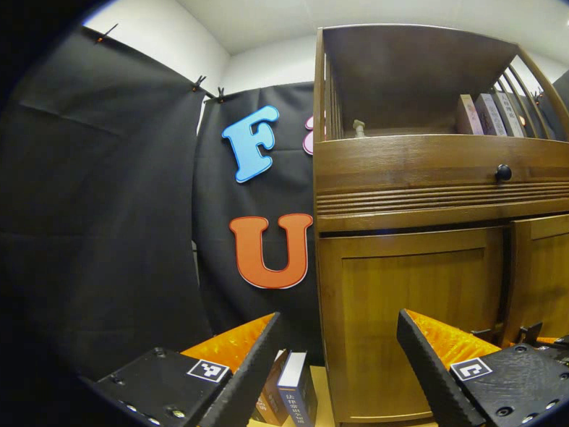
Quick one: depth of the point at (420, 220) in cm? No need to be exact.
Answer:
24 cm
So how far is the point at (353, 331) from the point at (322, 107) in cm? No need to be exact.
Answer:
39 cm
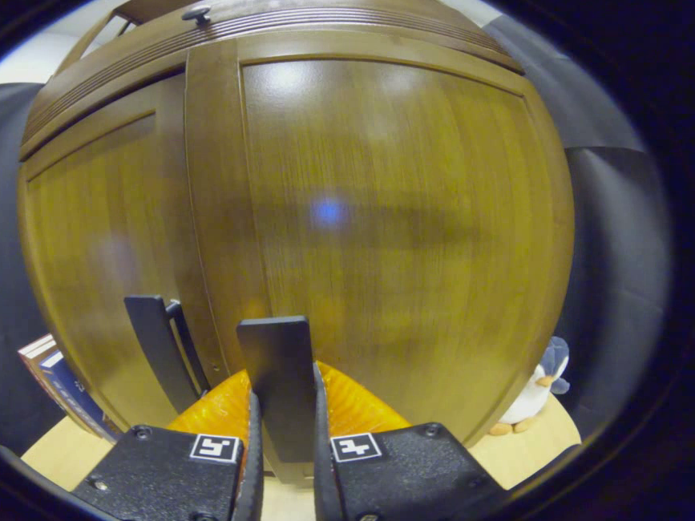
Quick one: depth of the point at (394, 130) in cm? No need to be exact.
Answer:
13 cm
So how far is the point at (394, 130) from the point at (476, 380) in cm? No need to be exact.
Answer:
23 cm
